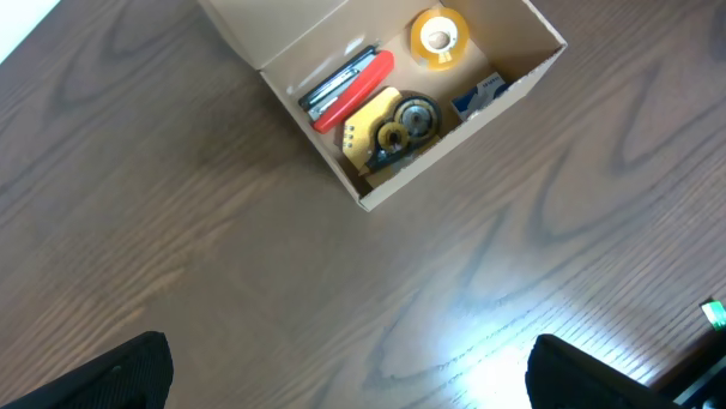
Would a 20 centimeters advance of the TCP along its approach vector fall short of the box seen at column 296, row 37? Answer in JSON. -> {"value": true}
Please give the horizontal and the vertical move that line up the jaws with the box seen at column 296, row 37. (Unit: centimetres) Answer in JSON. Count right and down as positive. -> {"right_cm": -3.9, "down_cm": -6.4}
